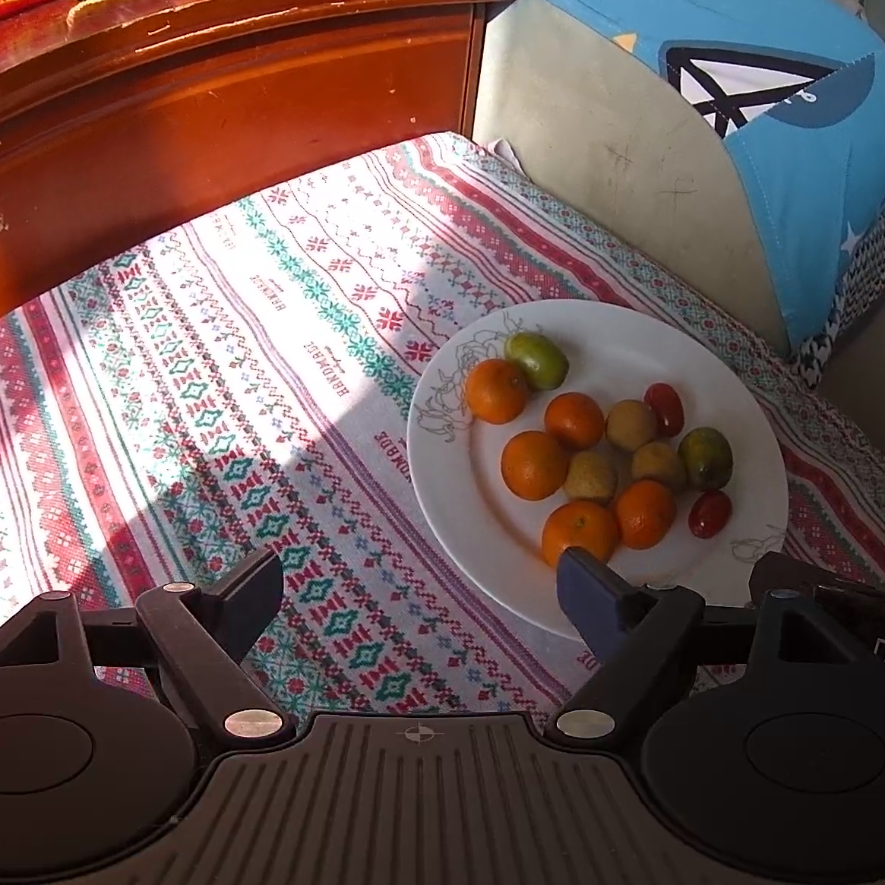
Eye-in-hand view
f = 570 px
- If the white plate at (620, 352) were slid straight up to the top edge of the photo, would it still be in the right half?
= yes
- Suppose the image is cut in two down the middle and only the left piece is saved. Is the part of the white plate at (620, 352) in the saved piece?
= no
